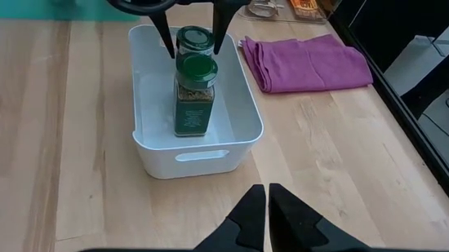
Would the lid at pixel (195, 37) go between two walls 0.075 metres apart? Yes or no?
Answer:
Yes.
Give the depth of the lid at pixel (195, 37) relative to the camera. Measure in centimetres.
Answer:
28.8 centimetres, roughly.
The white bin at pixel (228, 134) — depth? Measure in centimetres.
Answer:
37.6 centimetres from the camera.
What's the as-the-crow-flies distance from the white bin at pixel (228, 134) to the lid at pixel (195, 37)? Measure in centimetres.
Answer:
approx 13.7 centimetres
